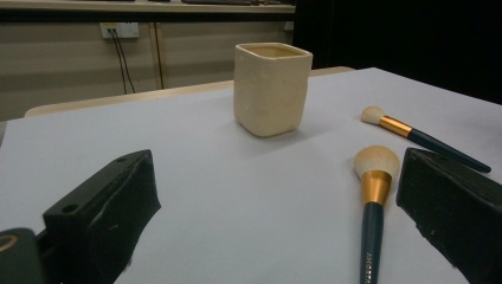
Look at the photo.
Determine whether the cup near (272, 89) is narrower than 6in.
Yes.
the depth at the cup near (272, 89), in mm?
The cup near (272, 89) sits 308mm from the camera.
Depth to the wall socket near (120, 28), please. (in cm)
Seen from the camera, the wall socket near (120, 28) lies at a depth of 125cm.
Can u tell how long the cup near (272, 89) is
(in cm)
The estimate for the length of the cup near (272, 89) is 14cm.
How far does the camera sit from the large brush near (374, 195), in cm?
The large brush near (374, 195) appears at a camera distance of 24cm.
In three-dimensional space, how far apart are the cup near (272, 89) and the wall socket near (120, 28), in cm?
The cup near (272, 89) and the wall socket near (120, 28) sit about 126cm from each other.
